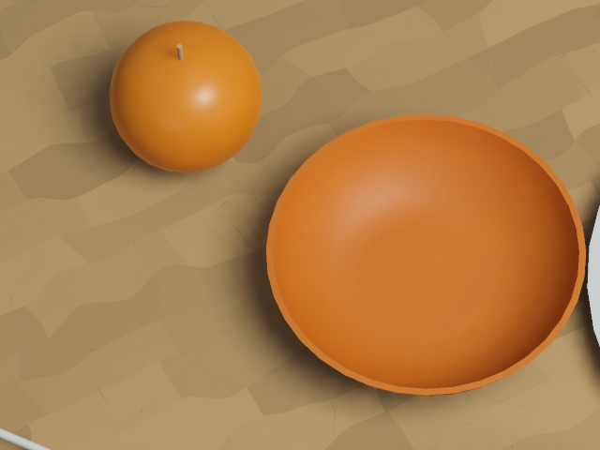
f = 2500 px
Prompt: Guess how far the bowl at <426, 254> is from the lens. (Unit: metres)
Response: 1.147 m

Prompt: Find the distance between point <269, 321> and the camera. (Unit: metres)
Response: 1.137 m

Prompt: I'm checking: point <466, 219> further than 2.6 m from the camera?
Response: no

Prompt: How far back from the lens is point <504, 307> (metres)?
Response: 1.133 m

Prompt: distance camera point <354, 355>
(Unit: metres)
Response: 1.114 m

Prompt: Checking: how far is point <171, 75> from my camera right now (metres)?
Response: 1.127 m

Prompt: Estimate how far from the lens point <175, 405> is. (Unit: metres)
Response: 1.118 m

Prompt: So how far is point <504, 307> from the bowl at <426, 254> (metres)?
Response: 0.045 m

